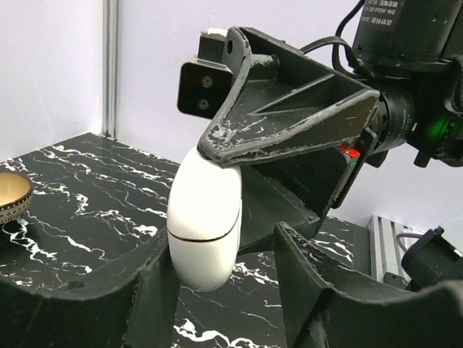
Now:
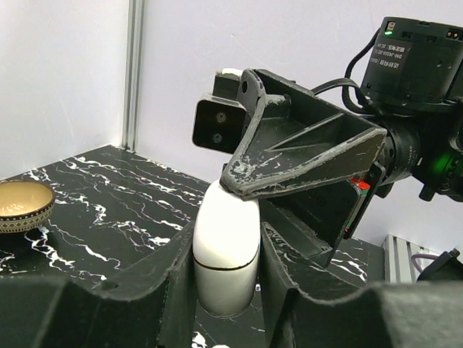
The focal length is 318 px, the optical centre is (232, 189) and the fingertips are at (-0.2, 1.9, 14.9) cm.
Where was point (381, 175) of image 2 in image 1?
[372, 142]
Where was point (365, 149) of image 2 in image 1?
[355, 112]
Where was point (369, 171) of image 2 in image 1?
[360, 137]
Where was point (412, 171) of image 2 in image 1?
[406, 137]
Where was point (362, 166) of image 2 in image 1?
[352, 131]
